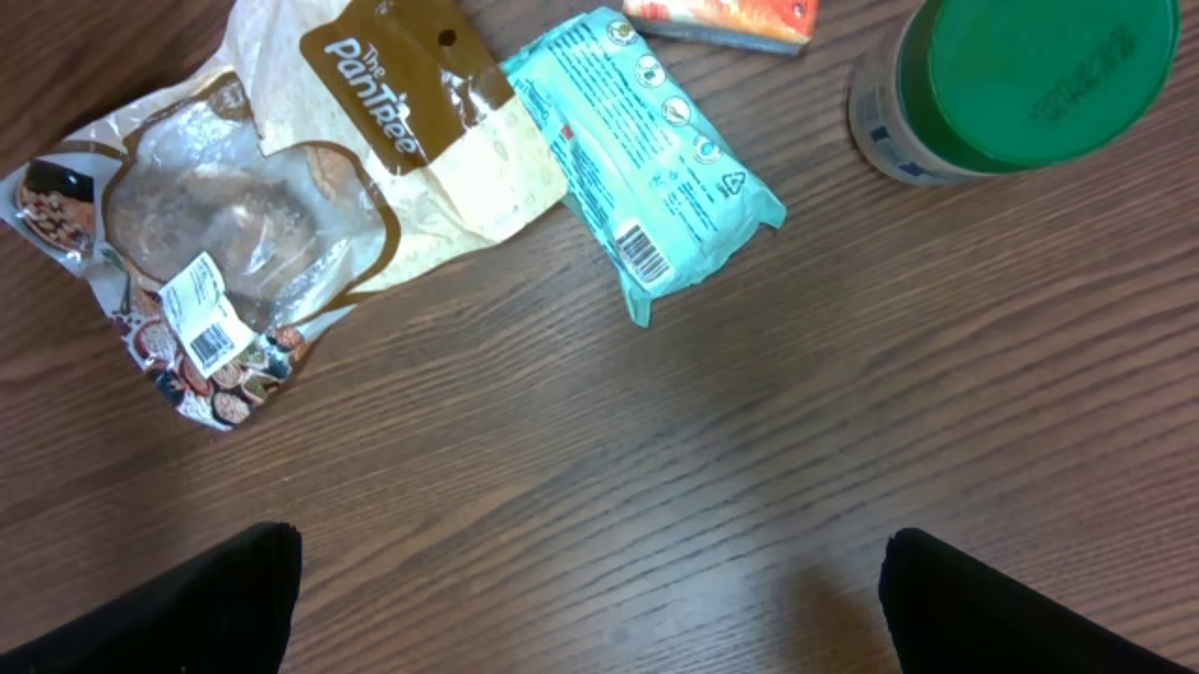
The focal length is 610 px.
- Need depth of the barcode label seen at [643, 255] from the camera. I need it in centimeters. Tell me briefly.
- The camera is 25.9 centimetres from the barcode label seen at [643, 255].
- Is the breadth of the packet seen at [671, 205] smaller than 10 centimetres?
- yes
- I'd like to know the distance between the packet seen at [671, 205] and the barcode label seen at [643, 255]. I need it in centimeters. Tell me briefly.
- Estimated: 2.4 centimetres.
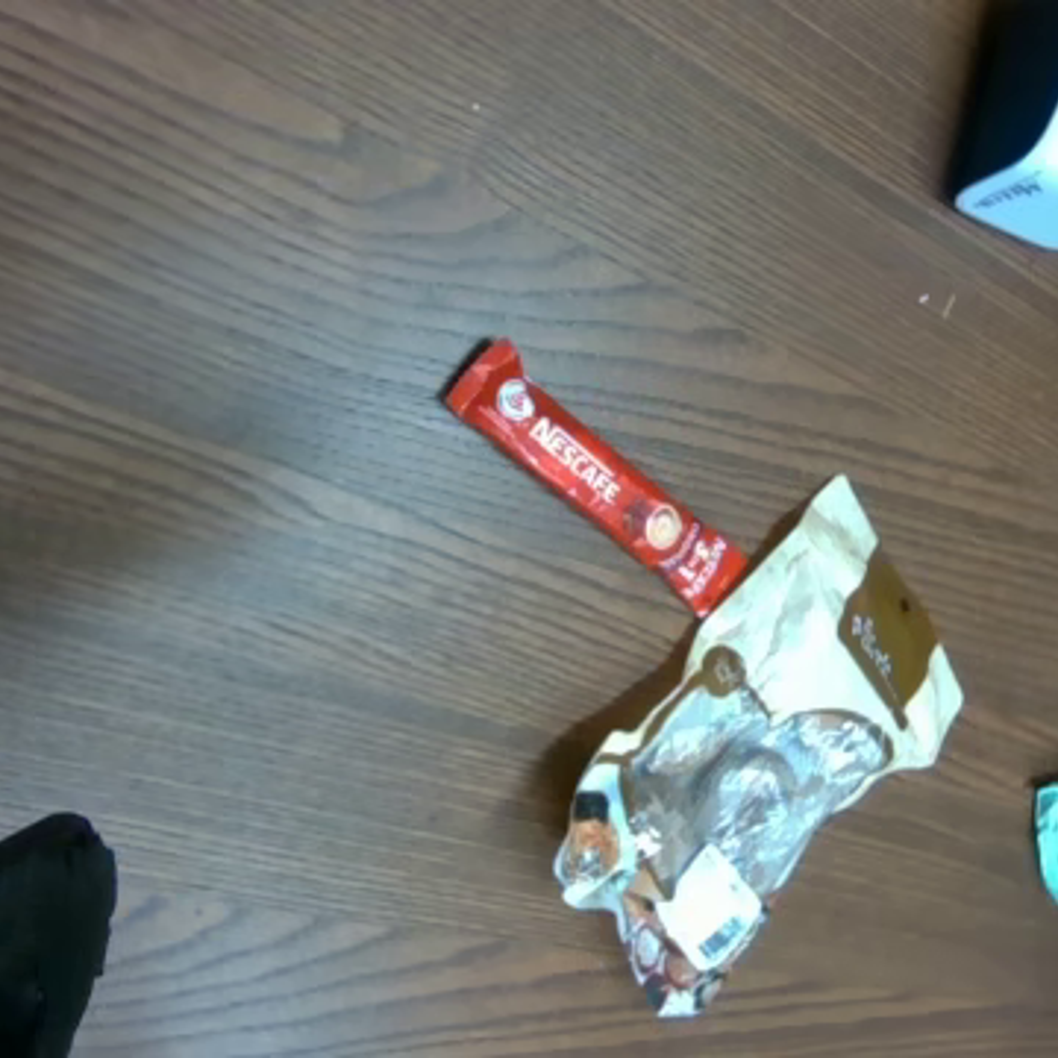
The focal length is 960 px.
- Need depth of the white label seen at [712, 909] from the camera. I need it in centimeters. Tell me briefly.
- The camera is 41.7 centimetres from the white label seen at [712, 909].
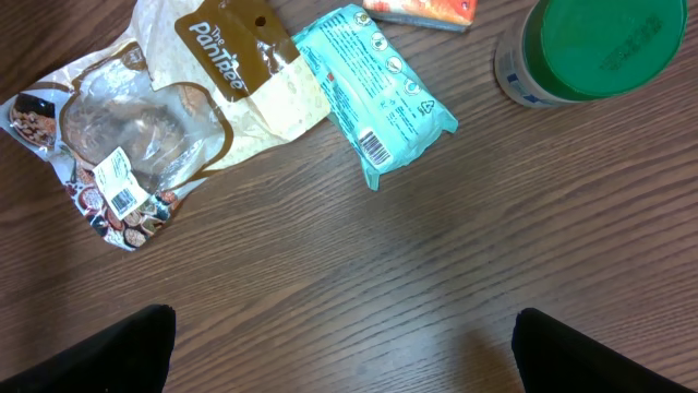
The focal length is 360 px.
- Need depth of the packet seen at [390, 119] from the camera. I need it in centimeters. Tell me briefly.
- The camera is 25.1 centimetres from the packet seen at [390, 119].
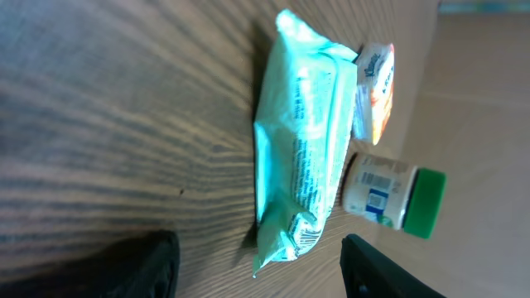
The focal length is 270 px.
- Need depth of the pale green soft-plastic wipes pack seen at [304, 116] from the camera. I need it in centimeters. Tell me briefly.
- The camera is 10.7 centimetres from the pale green soft-plastic wipes pack seen at [304, 116].
